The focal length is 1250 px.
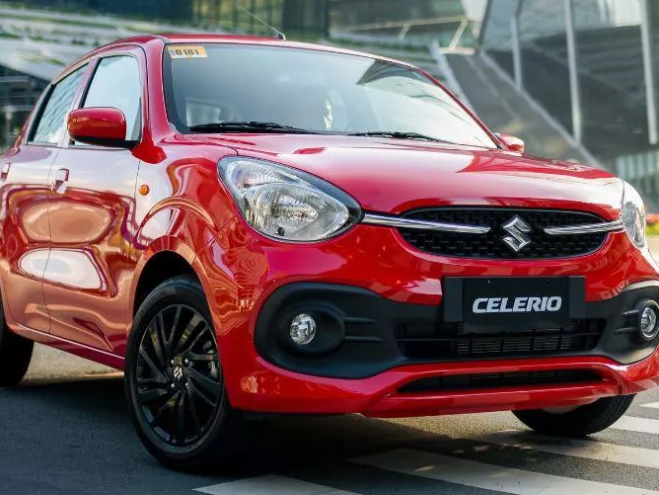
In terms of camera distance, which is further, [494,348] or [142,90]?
[142,90]

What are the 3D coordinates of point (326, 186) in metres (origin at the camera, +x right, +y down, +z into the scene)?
(-0.01, -0.21, 4.37)

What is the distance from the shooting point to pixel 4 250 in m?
6.73

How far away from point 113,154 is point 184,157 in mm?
731

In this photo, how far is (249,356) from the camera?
4334 mm

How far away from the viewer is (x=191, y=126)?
5.21 meters

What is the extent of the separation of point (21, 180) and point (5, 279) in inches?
22.2

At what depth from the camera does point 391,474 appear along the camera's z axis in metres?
4.79

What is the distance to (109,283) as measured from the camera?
212 inches

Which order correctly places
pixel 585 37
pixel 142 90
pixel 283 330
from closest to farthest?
pixel 283 330, pixel 142 90, pixel 585 37

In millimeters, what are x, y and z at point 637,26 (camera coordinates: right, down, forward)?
(15228, -10918, 61738)

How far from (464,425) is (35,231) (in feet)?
7.70

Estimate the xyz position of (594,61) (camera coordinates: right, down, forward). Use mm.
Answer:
(14194, -9941, 66945)

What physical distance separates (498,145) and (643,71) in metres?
58.6

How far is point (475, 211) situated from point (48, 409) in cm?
294

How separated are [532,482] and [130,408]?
1.61 meters

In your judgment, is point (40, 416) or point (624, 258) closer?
point (624, 258)

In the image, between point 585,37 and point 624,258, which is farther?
point 585,37

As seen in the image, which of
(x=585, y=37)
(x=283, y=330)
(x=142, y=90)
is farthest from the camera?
(x=585, y=37)

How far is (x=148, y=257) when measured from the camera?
16.2 ft

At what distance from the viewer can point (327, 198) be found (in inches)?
171

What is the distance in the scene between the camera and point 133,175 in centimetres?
519

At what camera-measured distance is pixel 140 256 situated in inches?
197
